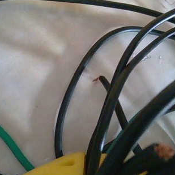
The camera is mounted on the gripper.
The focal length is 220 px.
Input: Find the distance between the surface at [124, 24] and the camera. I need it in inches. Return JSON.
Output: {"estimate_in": 5.0}
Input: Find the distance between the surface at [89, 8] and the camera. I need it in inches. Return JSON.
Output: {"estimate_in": 4.7}
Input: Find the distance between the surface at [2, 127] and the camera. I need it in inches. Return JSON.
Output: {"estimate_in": 3.7}
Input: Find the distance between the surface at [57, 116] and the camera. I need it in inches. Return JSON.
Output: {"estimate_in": 4.0}
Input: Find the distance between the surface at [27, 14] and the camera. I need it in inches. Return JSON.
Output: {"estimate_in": 4.2}
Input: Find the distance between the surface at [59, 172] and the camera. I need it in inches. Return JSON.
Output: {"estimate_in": 2.9}
